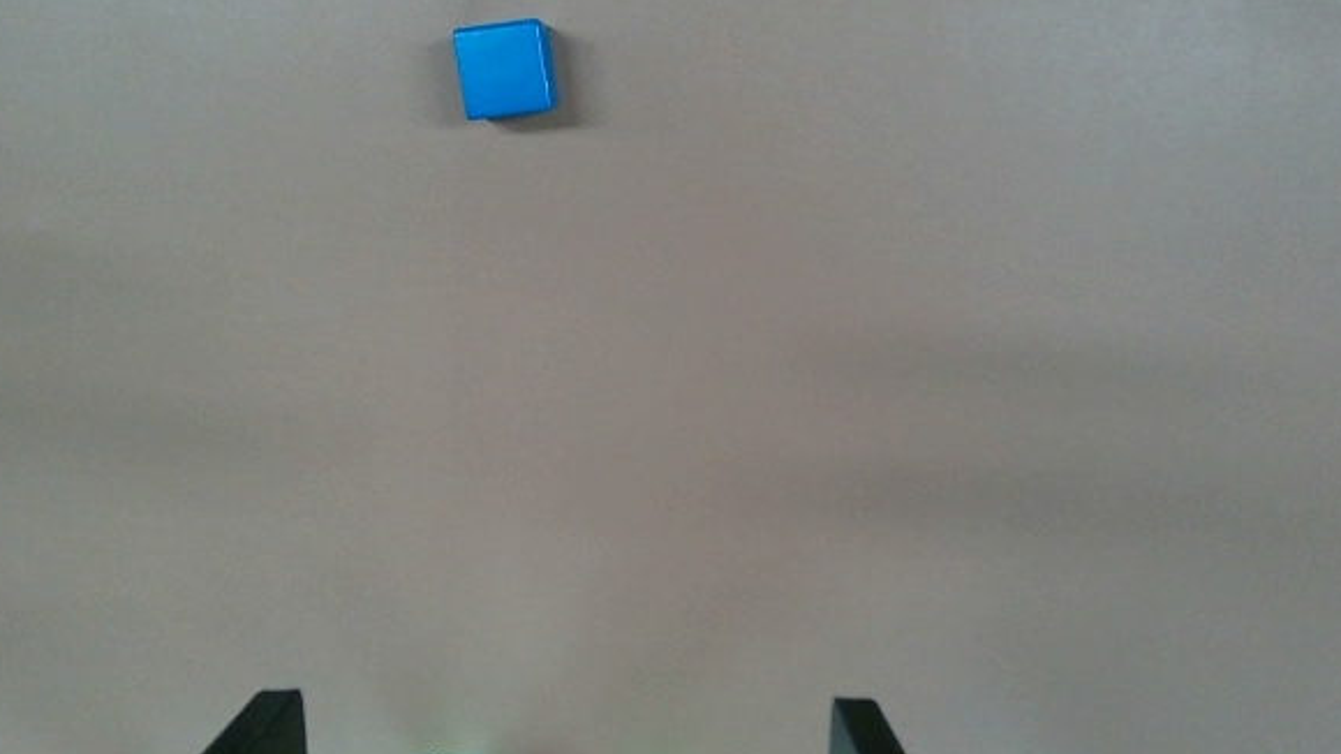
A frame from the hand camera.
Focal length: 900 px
The distance from the camera to the blue block near (x=505, y=58) is 0.507 metres.
The blue block near (x=505, y=58) is approximately 0.053 metres in width.
